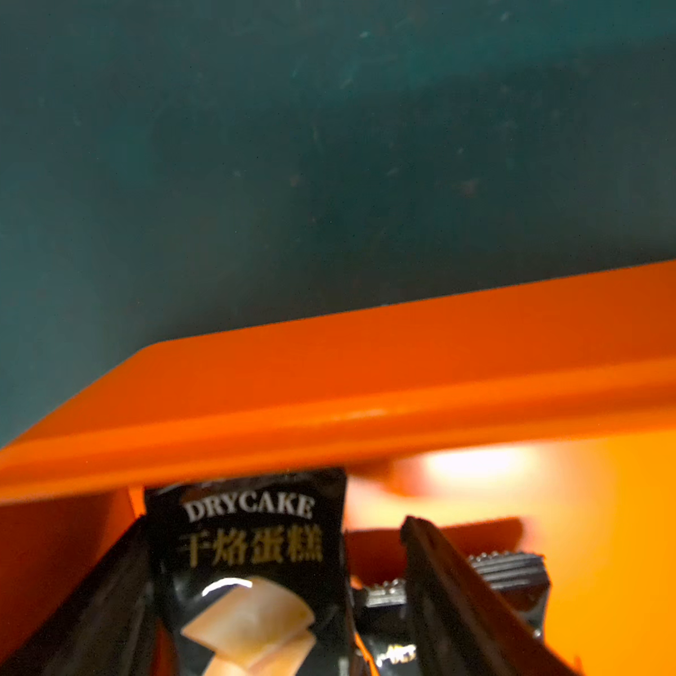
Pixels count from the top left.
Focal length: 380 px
Wrist camera up/down from the tool axis toward the black packet seen at (246,538): up
fingertip-to-black packet seen at (246,538) lateral offset (m; positive means right): -0.008
